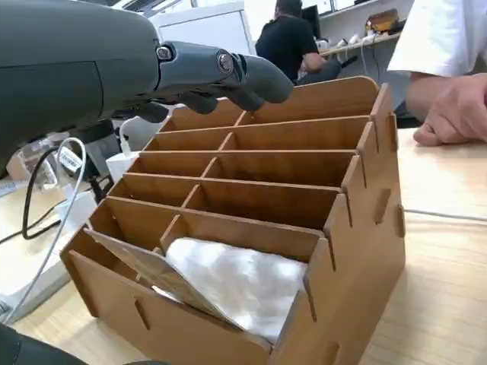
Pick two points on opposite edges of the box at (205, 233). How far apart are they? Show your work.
True size ≈ 25.2 cm
Opposite edges: (68, 245), (402, 216)
Size in pixels = √((402 - 68)² + (245 - 216)²) = 335 px
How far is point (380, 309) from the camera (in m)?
0.21
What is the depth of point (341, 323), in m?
0.17
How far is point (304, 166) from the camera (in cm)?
19.8
